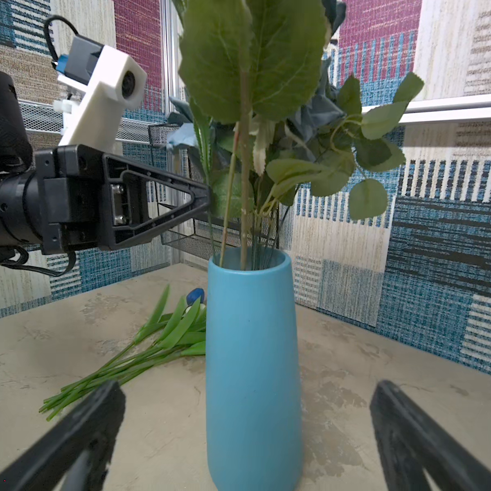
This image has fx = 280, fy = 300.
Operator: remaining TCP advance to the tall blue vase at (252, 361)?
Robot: 9.8 cm.
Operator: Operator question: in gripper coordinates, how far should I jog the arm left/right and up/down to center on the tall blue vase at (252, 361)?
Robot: Right: 0.6 cm, down: 9.4 cm.
